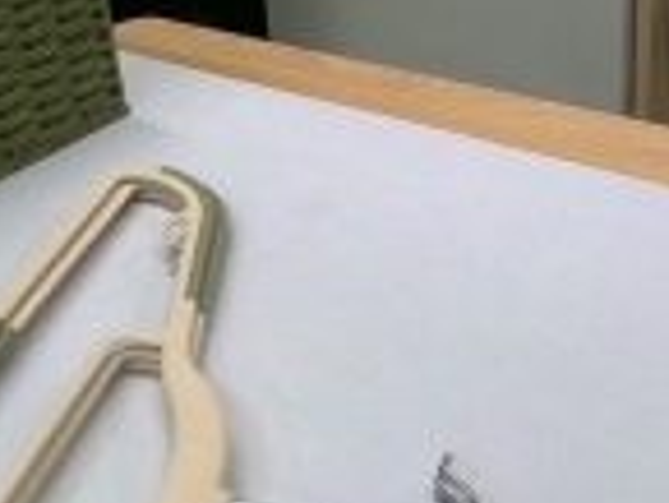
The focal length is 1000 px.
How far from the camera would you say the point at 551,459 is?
1.111 feet

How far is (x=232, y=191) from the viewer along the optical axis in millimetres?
509

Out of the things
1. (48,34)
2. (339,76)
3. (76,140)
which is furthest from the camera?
(339,76)

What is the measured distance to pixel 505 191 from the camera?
1.582 feet

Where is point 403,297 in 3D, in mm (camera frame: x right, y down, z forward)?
(29, 18, 421)

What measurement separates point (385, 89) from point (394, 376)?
29.3 centimetres

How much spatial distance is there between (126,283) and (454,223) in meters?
0.15

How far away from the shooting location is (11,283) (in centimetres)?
43.5

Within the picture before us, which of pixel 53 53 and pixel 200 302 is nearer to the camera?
pixel 200 302

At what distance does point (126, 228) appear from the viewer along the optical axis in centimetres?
49.0

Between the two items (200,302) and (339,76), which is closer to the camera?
(200,302)

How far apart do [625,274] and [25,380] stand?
0.25 m

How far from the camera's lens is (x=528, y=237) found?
448 mm

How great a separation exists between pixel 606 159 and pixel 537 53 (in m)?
1.18

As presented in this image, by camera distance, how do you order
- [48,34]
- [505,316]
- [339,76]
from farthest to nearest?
[339,76] > [48,34] > [505,316]

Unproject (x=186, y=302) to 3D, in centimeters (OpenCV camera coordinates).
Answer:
(-6.1, 2.0, 41.7)

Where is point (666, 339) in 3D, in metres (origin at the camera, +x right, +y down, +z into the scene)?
(0.125, 0.032, 0.382)

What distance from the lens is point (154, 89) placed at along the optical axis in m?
0.63

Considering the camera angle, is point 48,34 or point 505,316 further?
point 48,34

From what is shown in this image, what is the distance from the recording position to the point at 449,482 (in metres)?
0.33

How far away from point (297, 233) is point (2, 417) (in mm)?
158

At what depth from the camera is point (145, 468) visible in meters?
0.35

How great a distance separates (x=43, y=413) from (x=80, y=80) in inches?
9.68
